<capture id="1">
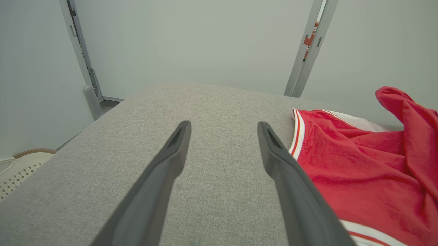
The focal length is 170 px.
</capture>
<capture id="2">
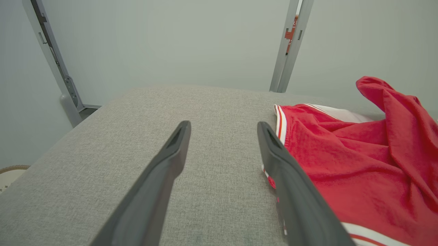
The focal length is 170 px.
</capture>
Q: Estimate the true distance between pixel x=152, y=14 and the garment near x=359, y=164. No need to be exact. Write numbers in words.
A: Seventy-six centimetres
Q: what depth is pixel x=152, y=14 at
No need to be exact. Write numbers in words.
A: Sixty-four centimetres
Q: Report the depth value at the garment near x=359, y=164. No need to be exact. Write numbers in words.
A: Twenty centimetres
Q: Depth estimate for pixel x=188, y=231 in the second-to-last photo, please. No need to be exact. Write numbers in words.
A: Seventeen centimetres
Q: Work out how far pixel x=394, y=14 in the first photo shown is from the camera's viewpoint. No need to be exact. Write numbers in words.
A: Fifty-six centimetres
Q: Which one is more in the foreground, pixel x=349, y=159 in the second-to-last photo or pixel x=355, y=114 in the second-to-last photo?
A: Pixel x=349, y=159 in the second-to-last photo
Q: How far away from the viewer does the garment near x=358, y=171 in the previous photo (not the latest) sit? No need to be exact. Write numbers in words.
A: Twenty-one centimetres
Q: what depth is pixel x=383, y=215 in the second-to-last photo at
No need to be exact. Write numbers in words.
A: Eighteen centimetres
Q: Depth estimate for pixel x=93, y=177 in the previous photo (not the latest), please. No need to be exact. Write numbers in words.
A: Twenty-one centimetres
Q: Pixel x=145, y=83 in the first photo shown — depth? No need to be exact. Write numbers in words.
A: Eighty-six centimetres
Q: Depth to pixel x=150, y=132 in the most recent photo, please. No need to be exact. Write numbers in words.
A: Twenty-eight centimetres
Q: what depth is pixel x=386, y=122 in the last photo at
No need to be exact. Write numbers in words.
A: Twenty-five centimetres
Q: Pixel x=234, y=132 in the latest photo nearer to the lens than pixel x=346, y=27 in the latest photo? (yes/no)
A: Yes
